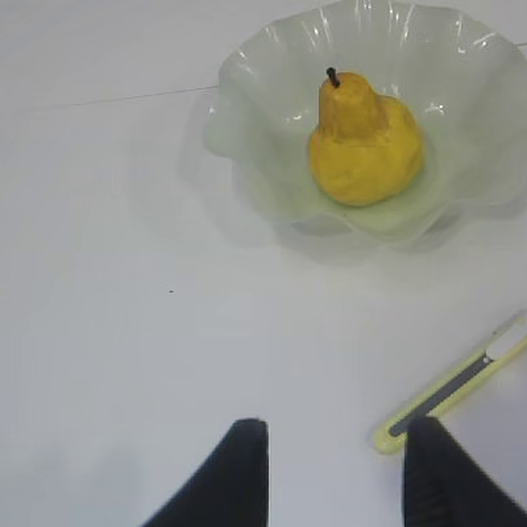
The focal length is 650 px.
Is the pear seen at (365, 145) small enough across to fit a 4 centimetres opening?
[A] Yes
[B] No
B

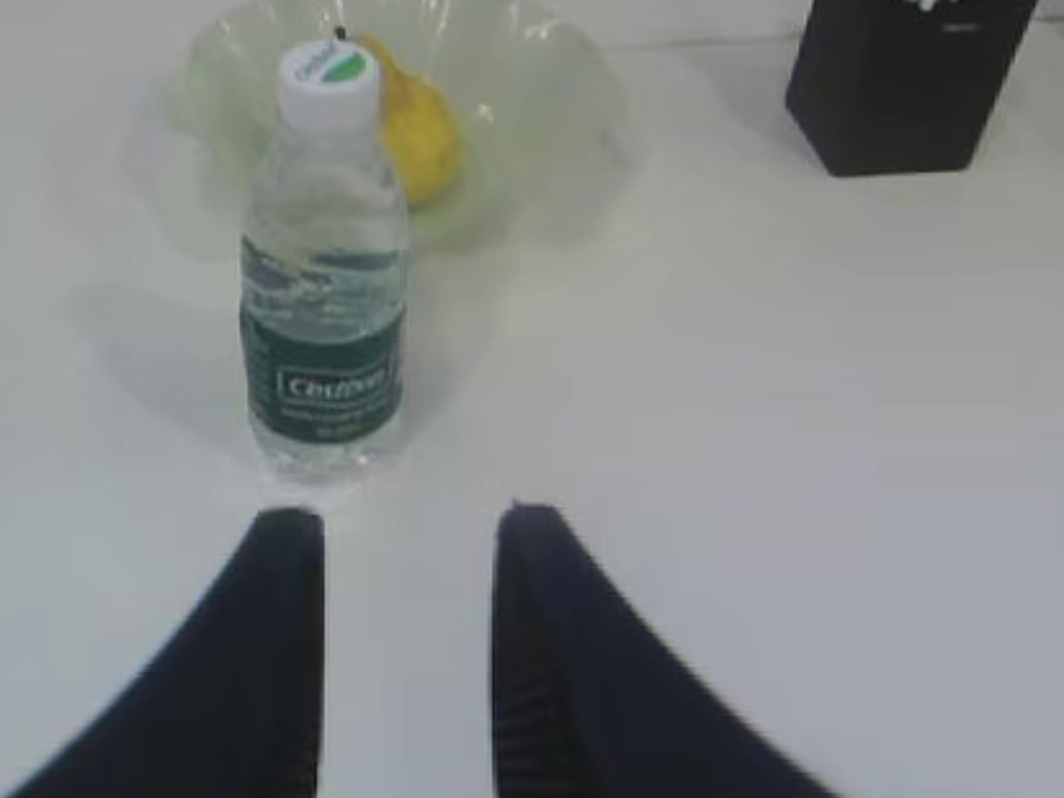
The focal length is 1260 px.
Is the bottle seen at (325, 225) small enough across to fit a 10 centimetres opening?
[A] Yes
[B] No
A

